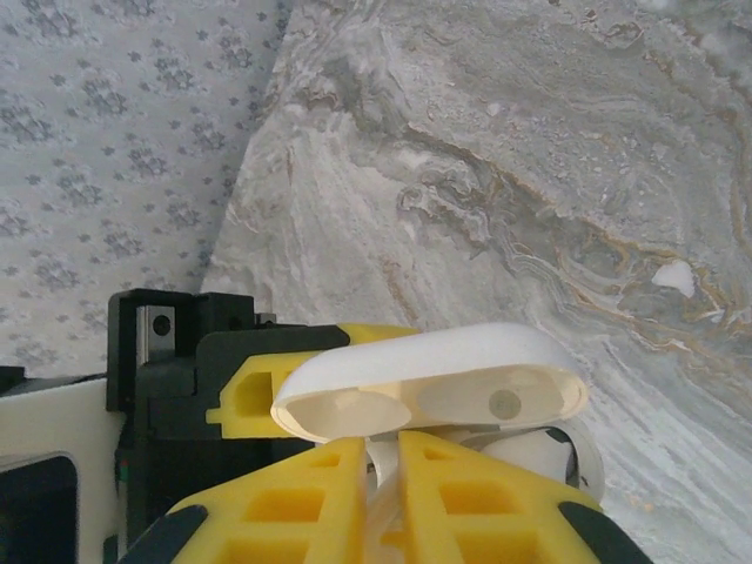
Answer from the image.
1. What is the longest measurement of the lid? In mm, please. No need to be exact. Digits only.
56
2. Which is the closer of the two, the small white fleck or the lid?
lid
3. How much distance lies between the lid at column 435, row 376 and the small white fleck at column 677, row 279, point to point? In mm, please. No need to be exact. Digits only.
234
